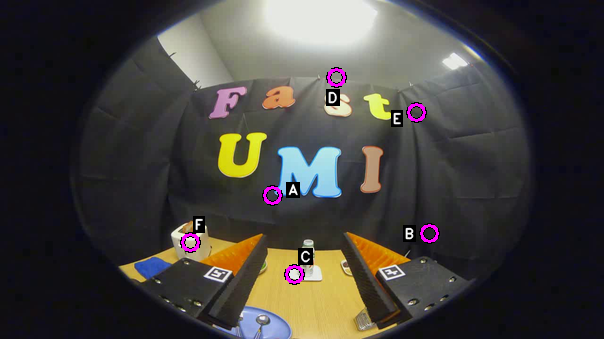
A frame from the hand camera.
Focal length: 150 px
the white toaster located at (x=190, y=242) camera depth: 41.2cm
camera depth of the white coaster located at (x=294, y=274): 51.5cm
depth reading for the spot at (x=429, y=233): 60.0cm
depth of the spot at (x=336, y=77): 138.2cm
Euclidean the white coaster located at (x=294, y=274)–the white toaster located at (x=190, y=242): 44.0cm
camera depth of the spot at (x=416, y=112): 77.6cm
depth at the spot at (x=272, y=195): 79.4cm
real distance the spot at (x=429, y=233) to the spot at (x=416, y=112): 88.8cm
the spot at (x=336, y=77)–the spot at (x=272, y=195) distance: 160.1cm
